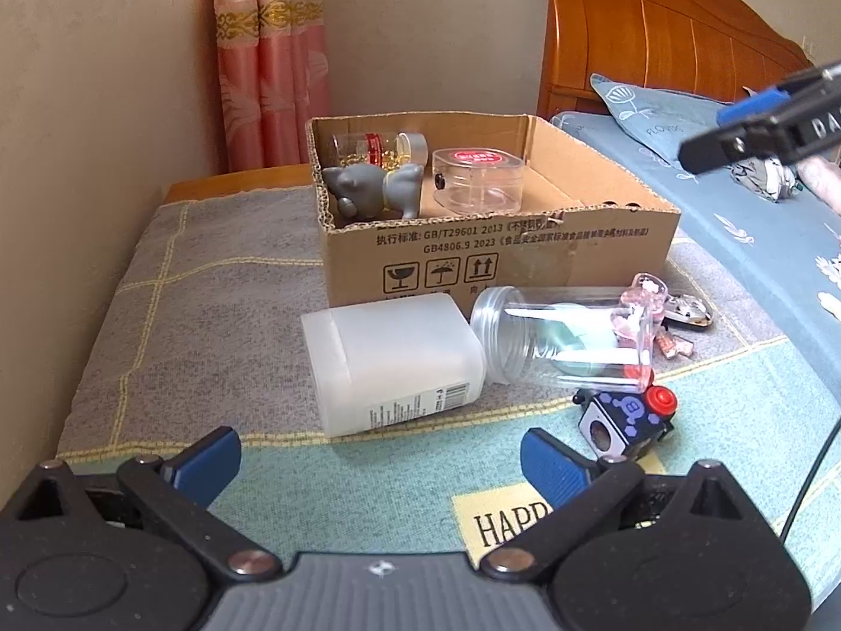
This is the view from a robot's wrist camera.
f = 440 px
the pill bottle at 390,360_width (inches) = 3
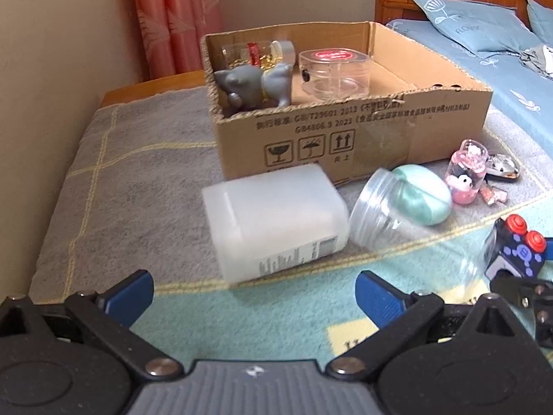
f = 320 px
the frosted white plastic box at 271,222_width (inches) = 3
